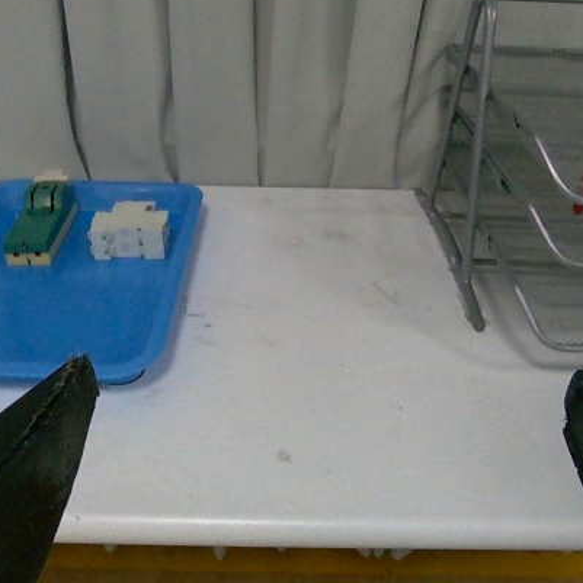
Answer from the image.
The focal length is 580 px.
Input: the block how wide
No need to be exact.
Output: around 5 centimetres
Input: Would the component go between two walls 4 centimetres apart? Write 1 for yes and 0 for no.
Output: 0
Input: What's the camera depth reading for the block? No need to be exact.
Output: around 61 centimetres
